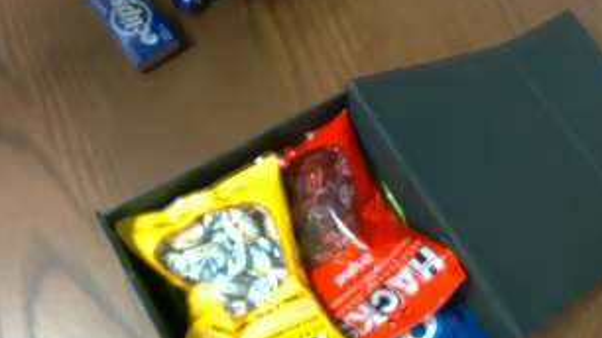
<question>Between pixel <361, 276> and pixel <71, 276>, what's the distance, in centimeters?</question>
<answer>21.1 cm.</answer>
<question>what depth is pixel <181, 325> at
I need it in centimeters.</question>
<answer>41.7 cm.</answer>
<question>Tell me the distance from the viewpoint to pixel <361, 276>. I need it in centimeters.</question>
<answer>40.1 cm.</answer>
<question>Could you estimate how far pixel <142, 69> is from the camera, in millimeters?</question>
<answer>519 mm.</answer>
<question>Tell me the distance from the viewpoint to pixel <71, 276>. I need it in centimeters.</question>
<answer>46.8 cm.</answer>
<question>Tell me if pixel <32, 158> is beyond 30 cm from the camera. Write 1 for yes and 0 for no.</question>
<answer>1</answer>
